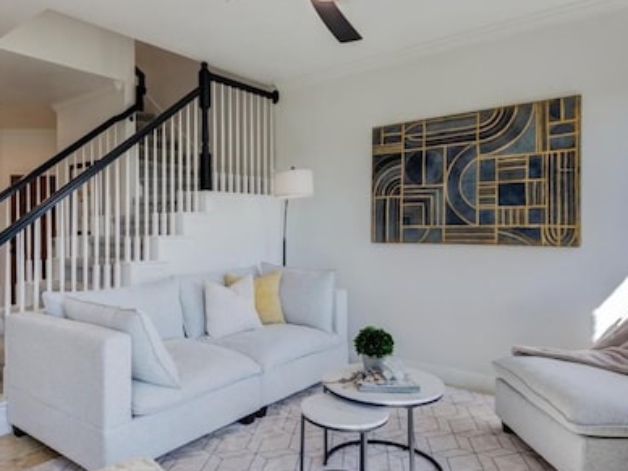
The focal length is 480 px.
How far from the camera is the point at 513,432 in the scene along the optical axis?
9.82 feet

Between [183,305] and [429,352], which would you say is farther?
[429,352]

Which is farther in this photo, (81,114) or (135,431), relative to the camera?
(81,114)

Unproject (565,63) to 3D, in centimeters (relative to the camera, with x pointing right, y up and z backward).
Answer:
(171, 118, -351)

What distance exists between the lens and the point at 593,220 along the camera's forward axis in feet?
11.2

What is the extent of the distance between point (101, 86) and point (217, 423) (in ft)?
12.0

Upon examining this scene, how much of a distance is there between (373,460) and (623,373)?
139 cm

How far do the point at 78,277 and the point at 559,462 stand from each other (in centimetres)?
358

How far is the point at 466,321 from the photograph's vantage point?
3908mm

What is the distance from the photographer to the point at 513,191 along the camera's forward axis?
11.9 ft

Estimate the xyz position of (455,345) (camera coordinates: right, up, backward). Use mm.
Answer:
(1109, -881, -3960)

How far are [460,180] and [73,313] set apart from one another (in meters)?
2.92

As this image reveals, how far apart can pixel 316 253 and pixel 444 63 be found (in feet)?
6.58

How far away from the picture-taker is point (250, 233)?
4567mm

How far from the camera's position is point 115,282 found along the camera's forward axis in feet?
11.5

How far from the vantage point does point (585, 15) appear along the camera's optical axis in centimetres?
342

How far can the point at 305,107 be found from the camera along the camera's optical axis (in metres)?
4.82

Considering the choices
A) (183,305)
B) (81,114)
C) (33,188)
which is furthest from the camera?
(33,188)

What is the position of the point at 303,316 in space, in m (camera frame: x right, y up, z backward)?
(-0.10, -0.65, -3.83)

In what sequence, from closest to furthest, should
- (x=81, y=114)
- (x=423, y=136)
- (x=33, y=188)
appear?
(x=423, y=136) → (x=81, y=114) → (x=33, y=188)

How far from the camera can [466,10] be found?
341cm

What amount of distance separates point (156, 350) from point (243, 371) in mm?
680

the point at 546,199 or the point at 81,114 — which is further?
the point at 81,114
